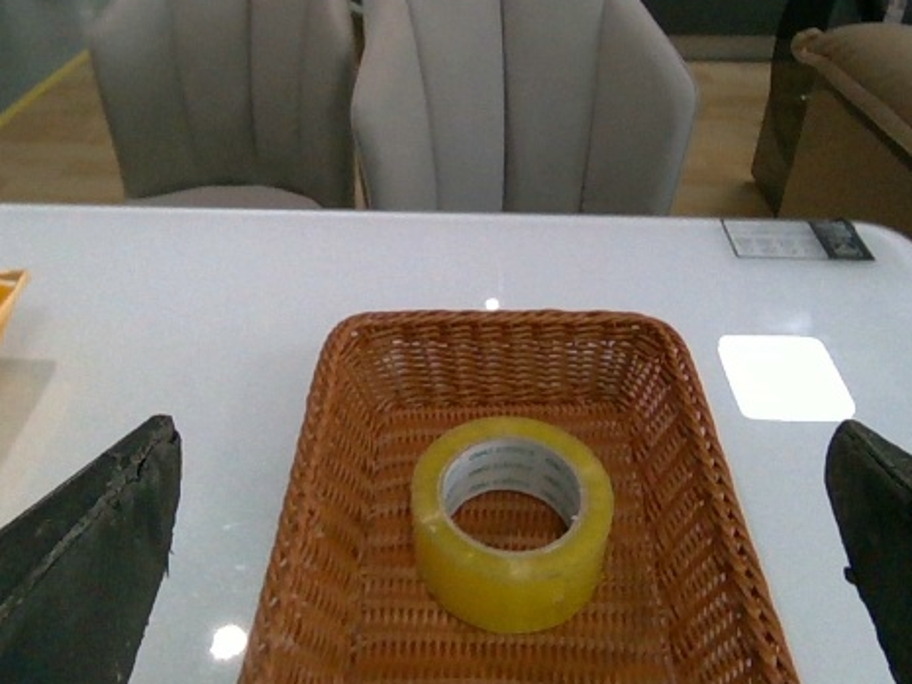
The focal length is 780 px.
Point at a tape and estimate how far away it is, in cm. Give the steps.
Position in the image: (506, 590)
Edge pixels: (512, 418), (512, 632)
Apparent size = 632 − 418 = 214 px
Real size ≈ 11.6 cm
Depth = focal length × real size / apparent size = 780 × 11.6 / 214 = 42.3 cm
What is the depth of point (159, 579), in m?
0.093
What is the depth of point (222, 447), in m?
0.544
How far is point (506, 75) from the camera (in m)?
1.126
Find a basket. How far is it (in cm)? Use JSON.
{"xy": [677, 639], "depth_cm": 40.8}
